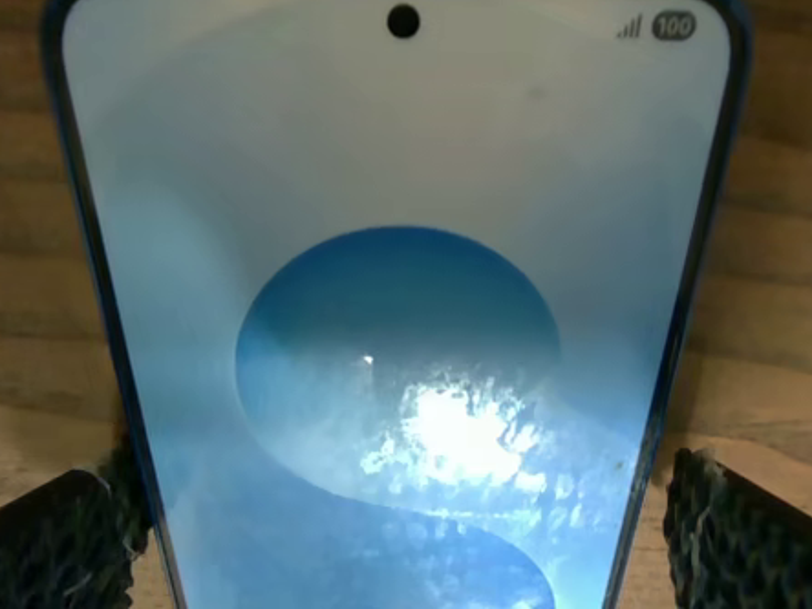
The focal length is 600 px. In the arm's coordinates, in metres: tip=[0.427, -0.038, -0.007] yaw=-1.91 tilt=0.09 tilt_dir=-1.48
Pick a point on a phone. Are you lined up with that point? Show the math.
Phone: at (397, 150)
Spot straight below the gripper: (406, 490)
Offset right in the picture ≈ -0.002 m
Offset up in the picture ≈ 0.056 m
Picture right, in the arm's axes = (cos(yaw), sin(yaw)) = (cos(-1.91), sin(-1.91)) = (-0.333, -0.943)
Picture up, in the arm's axes = (-sin(yaw), cos(yaw)) = (0.943, -0.333)
Move = offset right · picture right + offset up · picture up = -0.002 · (-0.333, -0.943) + 0.056 · (0.943, -0.333) = (0.053, -0.017) m
Goal = tip + move = (0.427, -0.038) + (0.053, -0.017) = (0.480, -0.055) m
Length of the move = √(0.053² + (-0.017)²) = 0.056 m
Lined up (within 0.02 m)? 0.056 ≥ 0.02, so no
